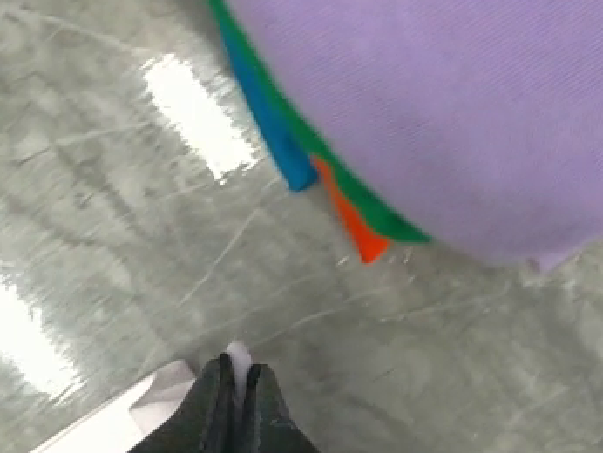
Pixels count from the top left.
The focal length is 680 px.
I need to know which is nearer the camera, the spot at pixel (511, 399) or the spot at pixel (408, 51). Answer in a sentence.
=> Pretty sure it's the spot at pixel (408, 51).
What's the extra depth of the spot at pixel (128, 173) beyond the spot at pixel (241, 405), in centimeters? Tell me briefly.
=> Roughly 8.0 cm.
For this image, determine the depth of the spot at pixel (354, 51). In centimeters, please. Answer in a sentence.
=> It's roughly 11.4 cm from the lens.
